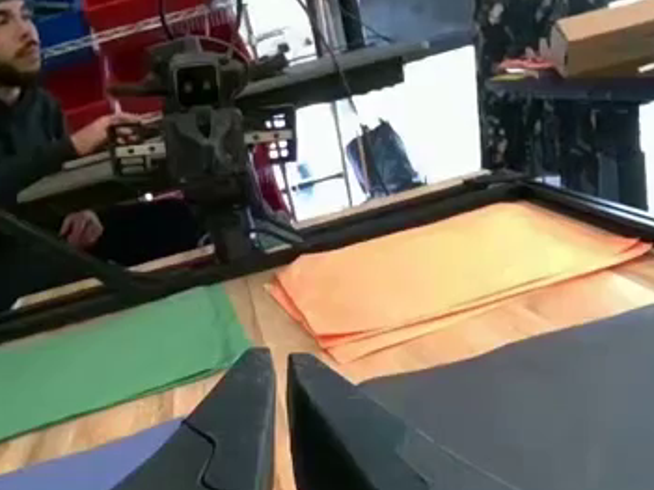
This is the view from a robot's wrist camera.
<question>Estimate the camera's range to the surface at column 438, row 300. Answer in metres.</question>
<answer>about 0.560 metres</answer>
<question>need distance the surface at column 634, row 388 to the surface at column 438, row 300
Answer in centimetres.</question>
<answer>about 19.3 centimetres</answer>
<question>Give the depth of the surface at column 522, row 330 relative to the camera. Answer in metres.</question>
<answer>about 0.481 metres</answer>
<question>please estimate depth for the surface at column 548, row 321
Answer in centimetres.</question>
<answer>about 48.9 centimetres</answer>
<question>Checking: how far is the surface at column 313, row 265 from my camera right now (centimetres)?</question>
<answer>about 71.5 centimetres</answer>
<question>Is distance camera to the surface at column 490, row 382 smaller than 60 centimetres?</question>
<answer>yes</answer>
